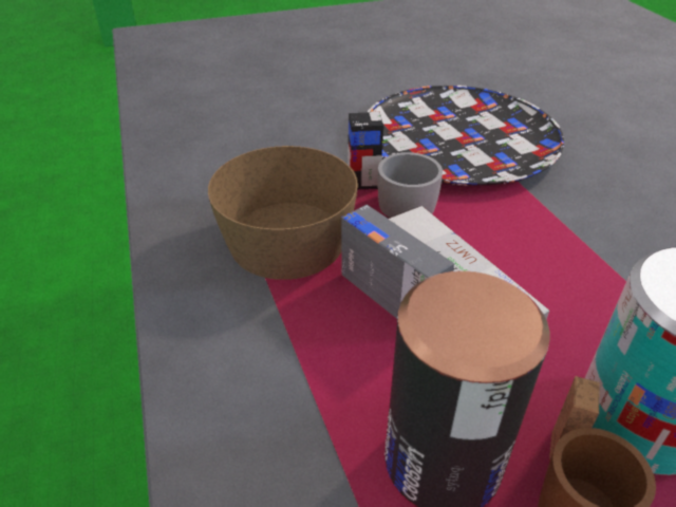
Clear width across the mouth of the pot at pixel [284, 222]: 11.2 cm
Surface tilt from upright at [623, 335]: 0 degrees
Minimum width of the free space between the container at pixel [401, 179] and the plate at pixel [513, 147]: 0.4 cm
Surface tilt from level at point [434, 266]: 1 degree
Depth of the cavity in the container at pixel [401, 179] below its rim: 3.1 cm
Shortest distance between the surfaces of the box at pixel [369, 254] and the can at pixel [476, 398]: 6.1 cm
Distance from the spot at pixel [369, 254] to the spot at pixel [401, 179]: 14.6 cm
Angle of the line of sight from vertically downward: 50 degrees
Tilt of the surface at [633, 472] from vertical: 2 degrees
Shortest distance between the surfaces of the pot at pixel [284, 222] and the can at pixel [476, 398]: 13.5 cm
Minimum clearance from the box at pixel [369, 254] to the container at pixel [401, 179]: 6.0 cm
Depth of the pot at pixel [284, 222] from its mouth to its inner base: 5.2 cm
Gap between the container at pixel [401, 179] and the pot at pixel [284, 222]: 3.3 cm
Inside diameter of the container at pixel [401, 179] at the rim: 4.8 cm
